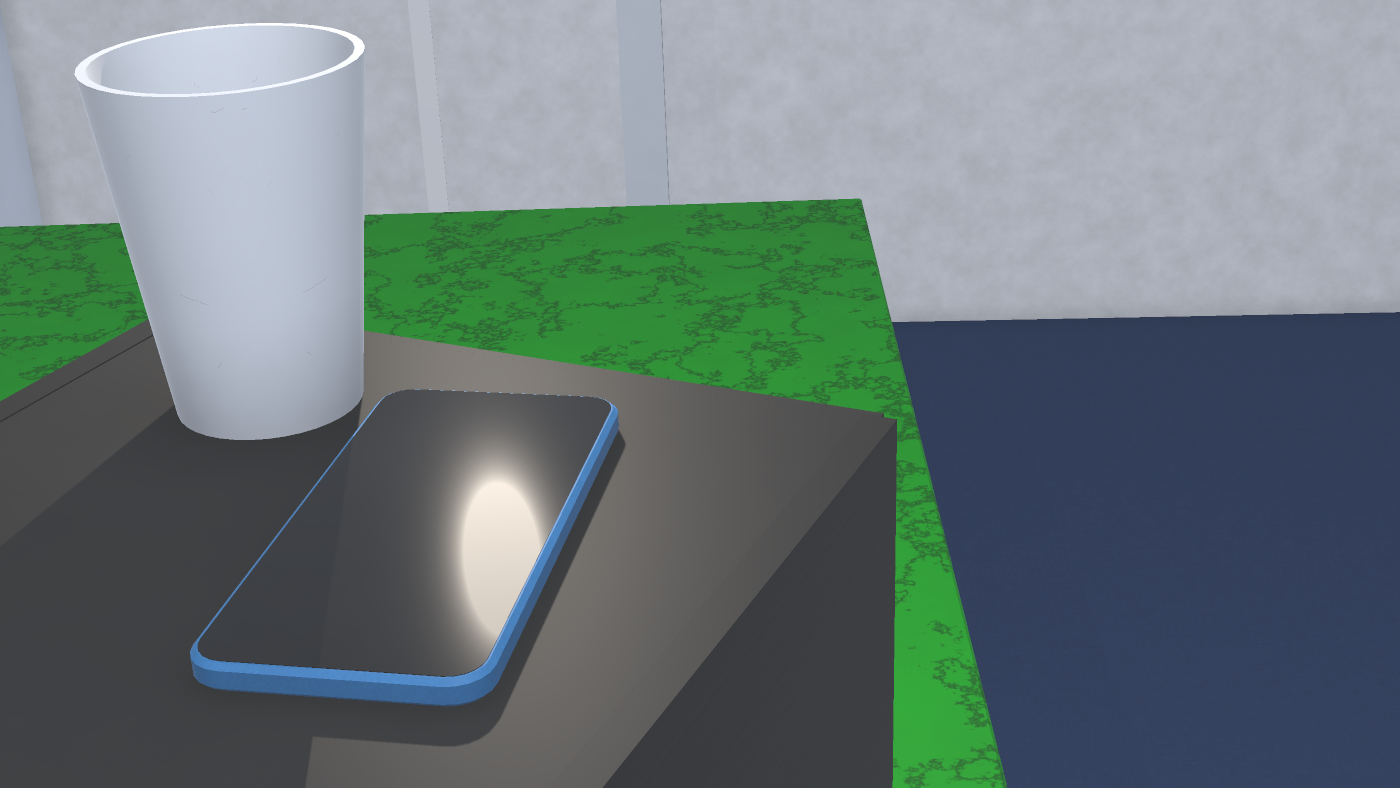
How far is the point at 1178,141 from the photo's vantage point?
3703 mm

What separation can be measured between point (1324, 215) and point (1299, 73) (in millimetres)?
306

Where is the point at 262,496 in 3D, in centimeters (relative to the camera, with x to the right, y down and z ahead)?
(-12.7, 3.0, 53.9)

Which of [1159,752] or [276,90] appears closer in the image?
[276,90]

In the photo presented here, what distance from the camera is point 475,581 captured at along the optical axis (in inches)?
18.69

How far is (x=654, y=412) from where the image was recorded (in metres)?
0.58

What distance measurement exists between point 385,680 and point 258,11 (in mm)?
3406

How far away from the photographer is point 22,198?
3737 millimetres

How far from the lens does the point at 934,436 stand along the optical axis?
3.39m

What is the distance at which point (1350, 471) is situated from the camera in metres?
3.22

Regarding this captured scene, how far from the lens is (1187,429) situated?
338.5 centimetres

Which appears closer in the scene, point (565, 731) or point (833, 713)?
point (565, 731)

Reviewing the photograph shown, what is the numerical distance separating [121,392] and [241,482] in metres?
0.09

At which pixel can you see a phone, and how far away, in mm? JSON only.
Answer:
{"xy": [414, 552], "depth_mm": 489}

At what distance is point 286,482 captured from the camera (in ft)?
1.79

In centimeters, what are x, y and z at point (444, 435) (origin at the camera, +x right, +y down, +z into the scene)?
(-7.6, 1.2, 55.2)

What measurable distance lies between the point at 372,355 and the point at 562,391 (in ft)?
0.24
